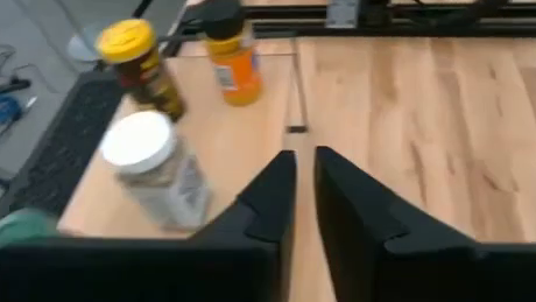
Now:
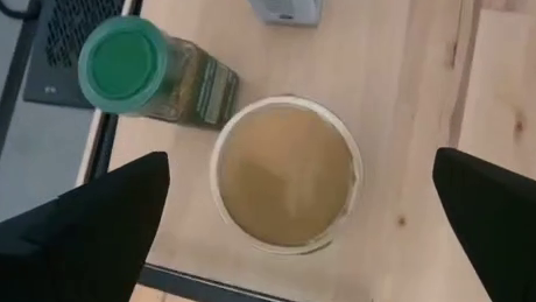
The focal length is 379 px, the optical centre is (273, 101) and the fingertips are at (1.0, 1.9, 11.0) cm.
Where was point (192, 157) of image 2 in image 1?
out of view
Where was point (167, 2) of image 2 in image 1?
[83, 222]
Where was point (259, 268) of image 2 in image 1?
out of view
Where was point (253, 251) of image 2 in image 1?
out of view
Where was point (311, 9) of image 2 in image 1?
[185, 212]
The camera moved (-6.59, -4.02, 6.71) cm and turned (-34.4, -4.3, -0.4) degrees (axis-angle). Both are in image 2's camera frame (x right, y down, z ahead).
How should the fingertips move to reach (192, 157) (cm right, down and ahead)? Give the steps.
In image 1: out of view, so can't triangulate
Depth ≈ 26.6 cm
Right of the camera = (x - centre x) × depth / focal length = (192 - 273) × 26.6 / 379 = -5.7 cm
Down from the camera = (y - centre y) × depth / focal length = (157 - 101) × 26.6 / 379 = 3.9 cm
Offset = (right, down, depth) - fingertips = (-5.7, 3.9, 26.6) - (1.0, 1.9, 11.0) = (-6.7, 2.0, 15.6) cm
Would closing now pinch that exact spot? no
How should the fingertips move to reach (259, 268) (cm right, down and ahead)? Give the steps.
In image 1: out of view, so can't triangulate
Depth ≈ 24.5 cm
Right of the camera = (x - centre x) × depth / focal length = (259 - 273) × 24.5 / 379 = -0.9 cm
Down from the camera = (y - centre y) × depth / focal length = (268 - 101) × 24.5 / 379 = 10.8 cm
Offset = (right, down, depth) - fingertips = (-0.9, 10.8, 24.5) - (1.0, 1.9, 11.0) = (-1.9, 8.9, 13.5) cm
Would closing now pinch that exact spot? no
